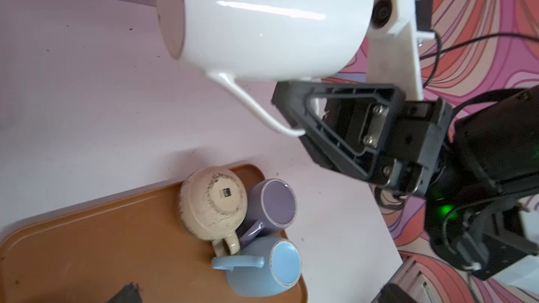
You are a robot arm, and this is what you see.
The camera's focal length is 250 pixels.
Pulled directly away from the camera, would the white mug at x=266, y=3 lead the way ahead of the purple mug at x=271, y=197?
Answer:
no
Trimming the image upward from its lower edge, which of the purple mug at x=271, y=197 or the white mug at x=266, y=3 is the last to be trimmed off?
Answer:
the white mug
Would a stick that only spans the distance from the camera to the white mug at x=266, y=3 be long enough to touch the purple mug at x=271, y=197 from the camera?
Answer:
no
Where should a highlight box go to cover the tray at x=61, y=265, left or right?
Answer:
left
